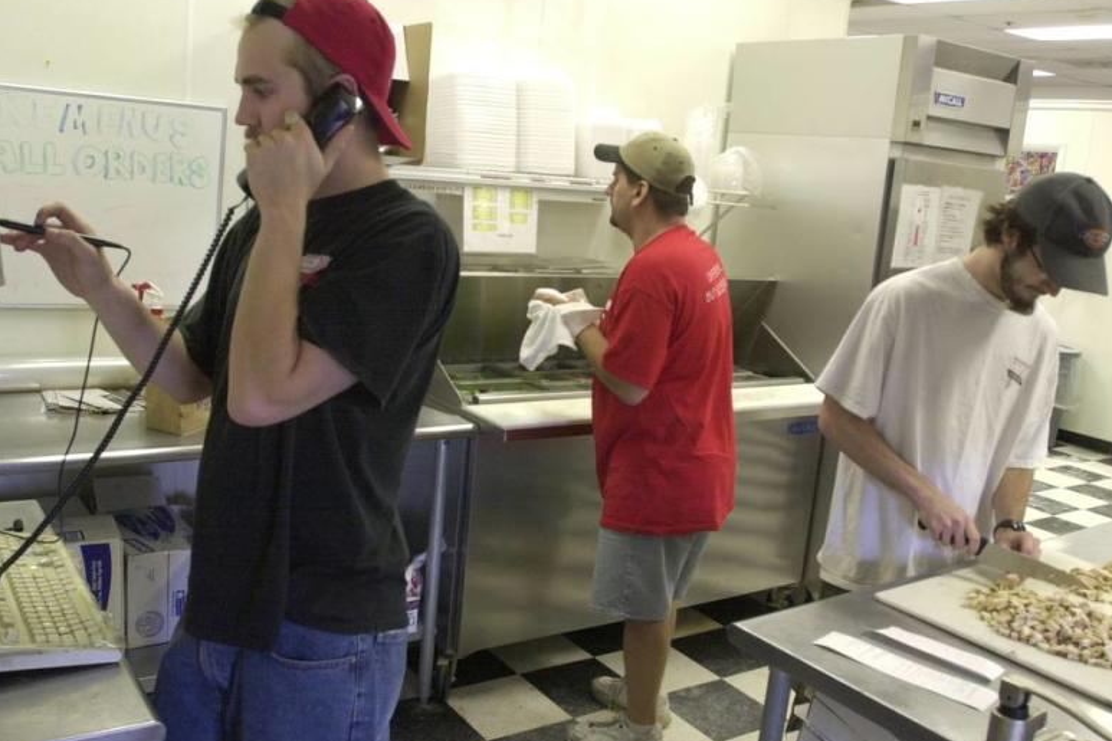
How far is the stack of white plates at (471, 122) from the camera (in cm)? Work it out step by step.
Edge pixels: (472, 72), (472, 172)
True size ≈ 30.7 cm
Size in the image = 172 - 72 = 100 px
Focal length ≈ 1040 px
Distance from the camera = focal length × true size / size in the image = 1040 × 30.7 / 100 = 319.3 cm
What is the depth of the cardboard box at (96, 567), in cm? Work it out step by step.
Edge pixels: (62, 520), (125, 639)
True size ≈ 31.3 cm
Size in the image = √((125 - 62)² + (639 - 520)²) = 135 px
Distance from the camera = focal length × true size / size in the image = 1040 × 31.3 / 135 = 241.1 cm
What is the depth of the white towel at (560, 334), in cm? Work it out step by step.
Edge pixels: (525, 315), (601, 315)
True size ≈ 20.5 cm
Size in the image = 601 - 525 = 76 px
Distance from the camera = focal length × true size / size in the image = 1040 × 20.5 / 76 = 280.5 cm
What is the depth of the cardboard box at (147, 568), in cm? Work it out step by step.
Edge pixels: (152, 507), (162, 644)
True size ≈ 33.1 cm
Size in the image = √((162 - 152)² + (644 - 507)²) = 137 px
Distance from the camera = focal length × true size / size in the image = 1040 × 33.1 / 137 = 251.3 cm
